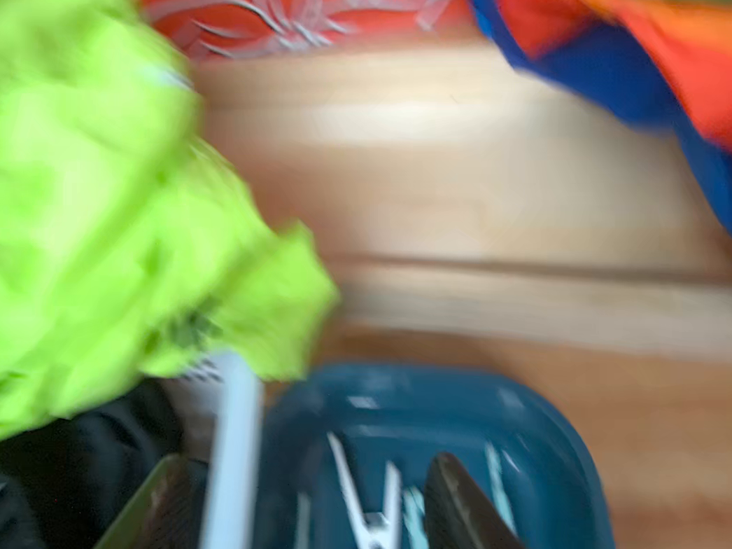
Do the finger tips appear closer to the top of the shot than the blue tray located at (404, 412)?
no
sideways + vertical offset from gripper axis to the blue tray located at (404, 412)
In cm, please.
5.7 to the right, then 14.4 down
